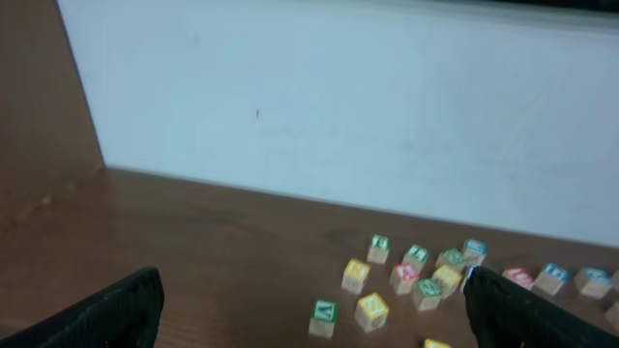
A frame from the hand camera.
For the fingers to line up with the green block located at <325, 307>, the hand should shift 0.7 in to the right.
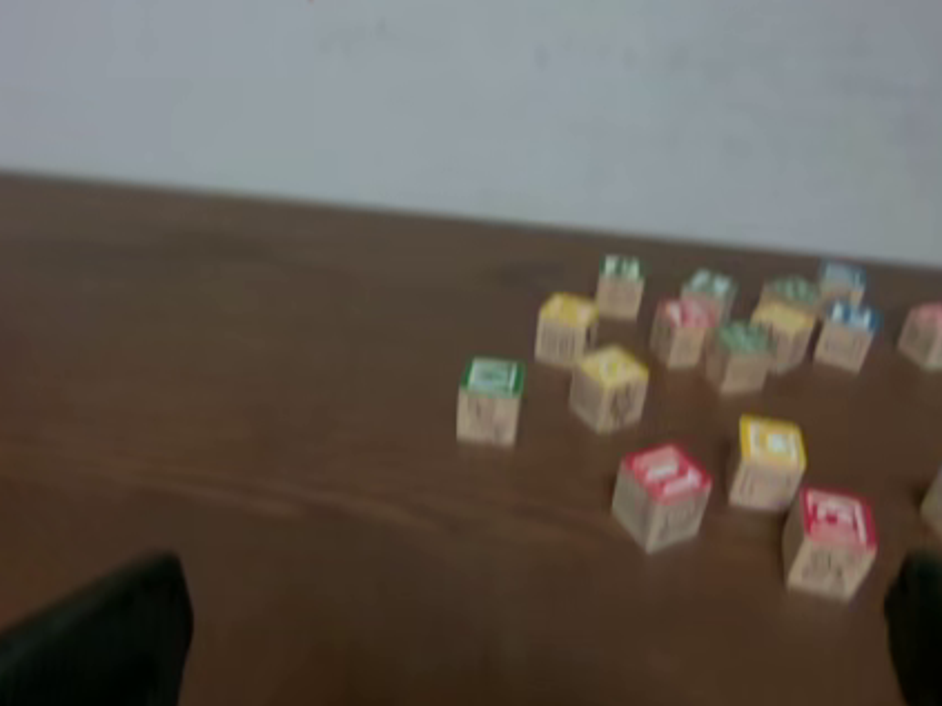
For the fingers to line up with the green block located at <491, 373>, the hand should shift 0.8 in to the left.
